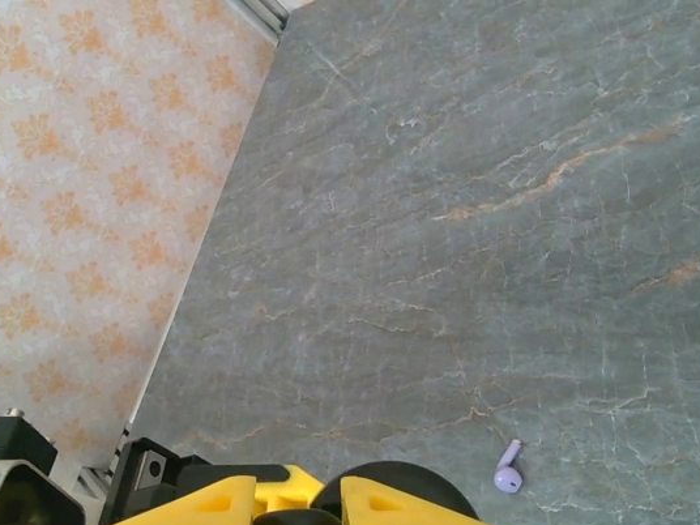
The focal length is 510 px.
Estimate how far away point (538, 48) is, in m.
0.417
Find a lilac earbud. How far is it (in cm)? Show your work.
Pixel: (507, 477)
Opposite edges: (508, 445), (508, 493)
Apparent size = 493 - 445 = 48 px
Physical size: about 2.9 cm
Depth = focal length * physical size / apparent size = 510 * 2.9 / 48 = 30.8 cm
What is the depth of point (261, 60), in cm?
79.7
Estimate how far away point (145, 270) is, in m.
0.739
